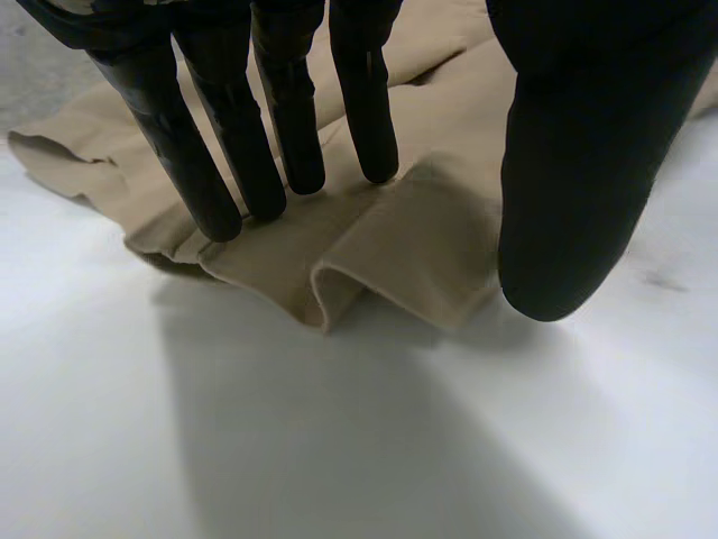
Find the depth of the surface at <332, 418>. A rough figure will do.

Approximately 110 mm.

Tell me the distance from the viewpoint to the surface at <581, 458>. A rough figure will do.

The camera is 93 mm from the surface at <581, 458>.

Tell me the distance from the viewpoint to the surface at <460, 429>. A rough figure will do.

The camera is 102 mm from the surface at <460, 429>.

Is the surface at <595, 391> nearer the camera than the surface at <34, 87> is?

Yes.

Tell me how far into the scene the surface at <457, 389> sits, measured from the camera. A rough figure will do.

Its depth is about 109 mm.

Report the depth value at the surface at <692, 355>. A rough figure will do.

It's 102 mm away.

